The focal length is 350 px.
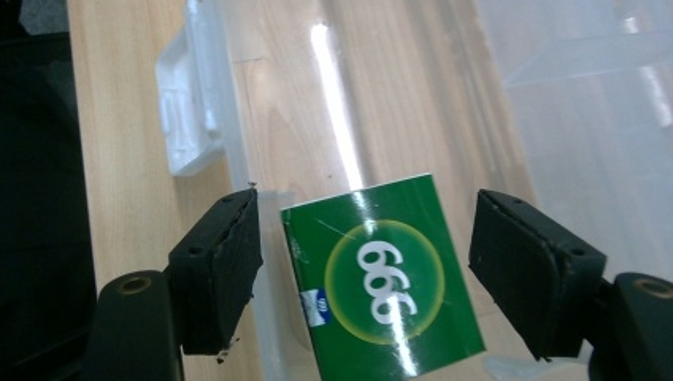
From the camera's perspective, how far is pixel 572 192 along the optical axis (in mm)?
263

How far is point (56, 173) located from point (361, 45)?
0.251m

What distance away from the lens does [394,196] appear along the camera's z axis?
0.161 metres

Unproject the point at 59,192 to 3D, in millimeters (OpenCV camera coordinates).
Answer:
(-205, 2, 254)

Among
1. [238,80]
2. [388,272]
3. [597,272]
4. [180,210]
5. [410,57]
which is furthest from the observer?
[410,57]

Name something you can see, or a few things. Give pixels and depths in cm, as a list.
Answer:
- green packet (381,278): 15.2 cm

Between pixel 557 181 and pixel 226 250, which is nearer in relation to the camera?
pixel 226 250

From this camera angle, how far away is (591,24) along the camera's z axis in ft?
0.976

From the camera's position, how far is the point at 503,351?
23.2cm

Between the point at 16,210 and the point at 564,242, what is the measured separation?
323mm

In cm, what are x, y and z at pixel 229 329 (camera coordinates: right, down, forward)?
(-2.4, 3.1, 7.7)

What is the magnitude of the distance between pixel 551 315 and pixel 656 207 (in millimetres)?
290

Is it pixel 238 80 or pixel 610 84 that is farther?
pixel 610 84

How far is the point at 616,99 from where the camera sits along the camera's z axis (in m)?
0.286

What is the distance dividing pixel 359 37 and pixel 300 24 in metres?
0.046

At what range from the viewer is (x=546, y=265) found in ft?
0.227

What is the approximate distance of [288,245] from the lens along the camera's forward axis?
6.02 inches

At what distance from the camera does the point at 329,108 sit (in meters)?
0.252
